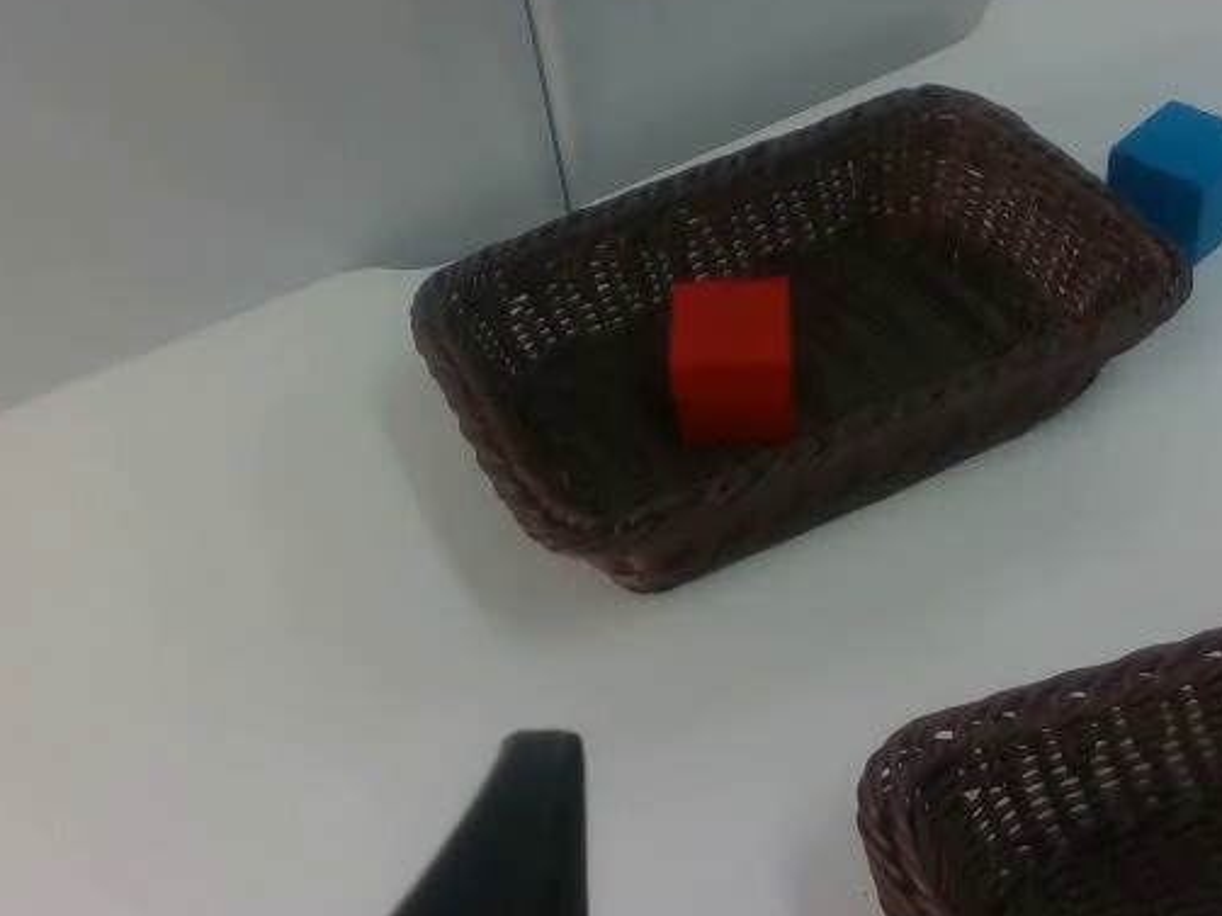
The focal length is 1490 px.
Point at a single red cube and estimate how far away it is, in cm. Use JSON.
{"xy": [734, 360], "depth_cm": 59.8}
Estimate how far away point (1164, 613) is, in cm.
56.7
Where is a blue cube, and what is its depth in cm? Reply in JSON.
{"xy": [1191, 176], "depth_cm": 67.3}
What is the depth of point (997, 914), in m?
0.479
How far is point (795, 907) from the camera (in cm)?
50.3
